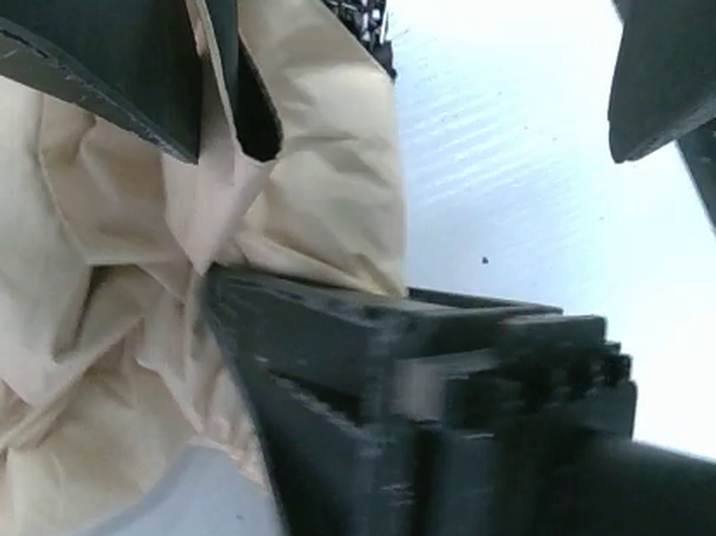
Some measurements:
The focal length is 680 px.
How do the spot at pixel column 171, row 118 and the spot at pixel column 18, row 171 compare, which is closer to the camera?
spot at pixel column 171, row 118
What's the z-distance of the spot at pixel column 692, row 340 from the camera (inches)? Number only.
9.8
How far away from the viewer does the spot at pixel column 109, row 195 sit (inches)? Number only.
7.7
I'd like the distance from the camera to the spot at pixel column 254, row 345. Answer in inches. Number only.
7.1
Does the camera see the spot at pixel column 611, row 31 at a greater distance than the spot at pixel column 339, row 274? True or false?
true
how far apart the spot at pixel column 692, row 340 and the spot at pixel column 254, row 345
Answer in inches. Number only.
6.6
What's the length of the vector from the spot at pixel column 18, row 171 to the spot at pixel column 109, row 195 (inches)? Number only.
1.0
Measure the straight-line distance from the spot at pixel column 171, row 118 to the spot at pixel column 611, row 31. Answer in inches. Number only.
7.1
